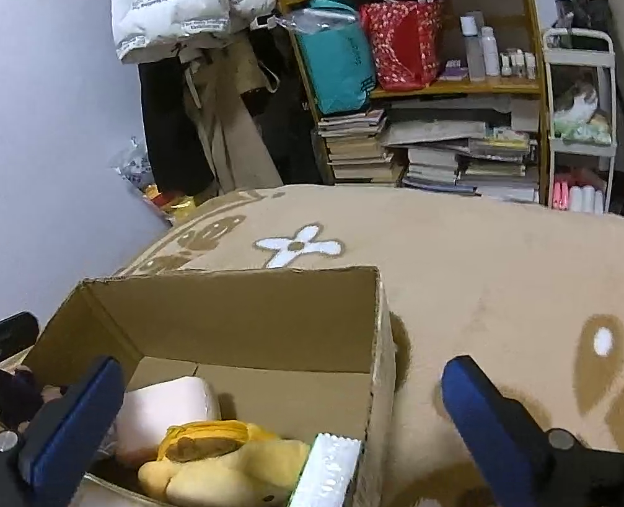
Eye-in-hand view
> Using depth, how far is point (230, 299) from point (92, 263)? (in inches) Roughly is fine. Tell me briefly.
Approximately 46 inches.
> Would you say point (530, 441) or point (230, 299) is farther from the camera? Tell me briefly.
My answer is point (230, 299).
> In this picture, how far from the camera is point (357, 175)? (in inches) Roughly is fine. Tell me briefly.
Depth: 46 inches.
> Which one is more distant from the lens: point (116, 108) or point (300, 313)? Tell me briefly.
Point (116, 108) is further away.
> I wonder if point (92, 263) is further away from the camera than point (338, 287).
yes
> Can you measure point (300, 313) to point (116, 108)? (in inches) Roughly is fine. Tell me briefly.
Estimated: 48 inches.
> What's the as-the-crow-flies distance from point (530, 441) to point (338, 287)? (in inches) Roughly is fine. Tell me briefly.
~6 inches
